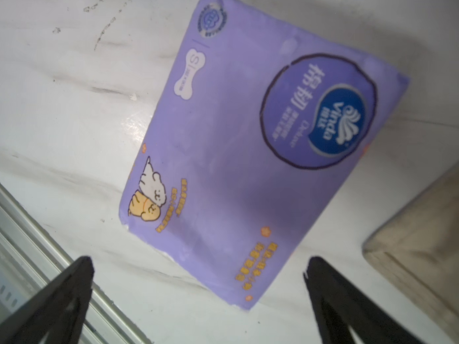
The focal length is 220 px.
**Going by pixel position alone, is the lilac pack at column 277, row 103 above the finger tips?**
yes

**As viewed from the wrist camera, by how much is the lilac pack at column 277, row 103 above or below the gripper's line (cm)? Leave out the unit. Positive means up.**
+6.0

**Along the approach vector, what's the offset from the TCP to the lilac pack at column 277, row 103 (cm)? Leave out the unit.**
3.4

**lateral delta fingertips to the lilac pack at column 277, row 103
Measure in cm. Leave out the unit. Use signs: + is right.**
+3.4

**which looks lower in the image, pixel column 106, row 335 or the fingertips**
pixel column 106, row 335

